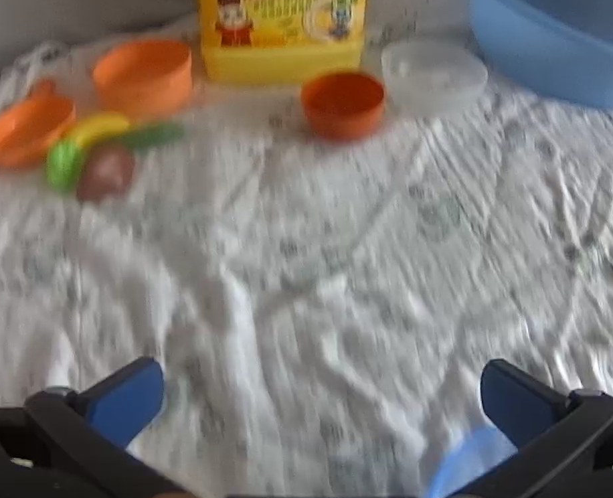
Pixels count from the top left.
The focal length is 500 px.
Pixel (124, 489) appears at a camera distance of 6.5 cm.
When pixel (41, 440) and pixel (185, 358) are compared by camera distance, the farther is pixel (185, 358).
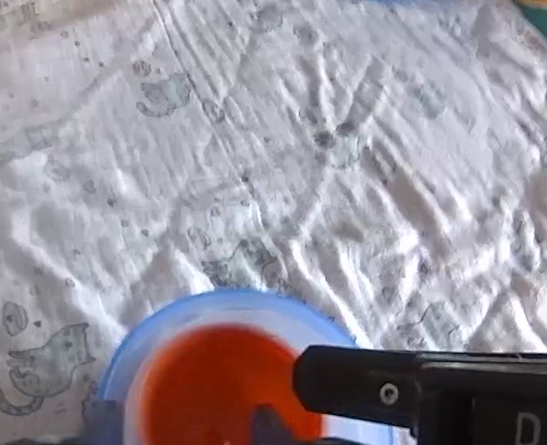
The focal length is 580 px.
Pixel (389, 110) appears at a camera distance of 38.4 cm.
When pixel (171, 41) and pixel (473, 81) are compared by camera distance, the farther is pixel (473, 81).
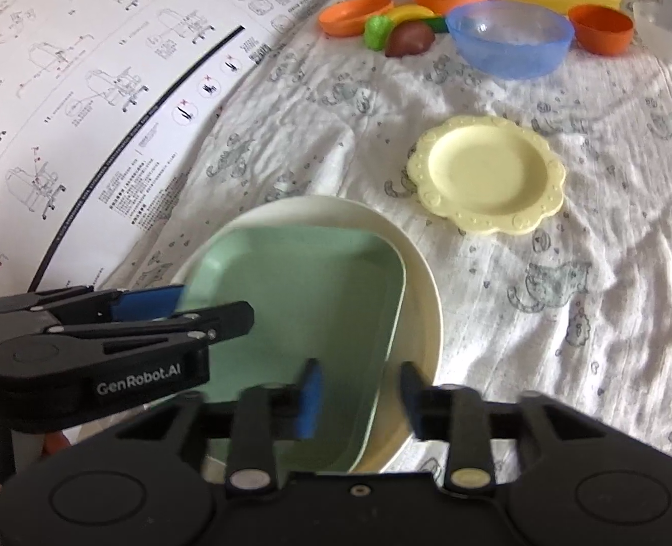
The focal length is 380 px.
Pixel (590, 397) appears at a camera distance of 14.1 cm.
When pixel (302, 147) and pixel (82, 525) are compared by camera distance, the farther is pixel (302, 147).
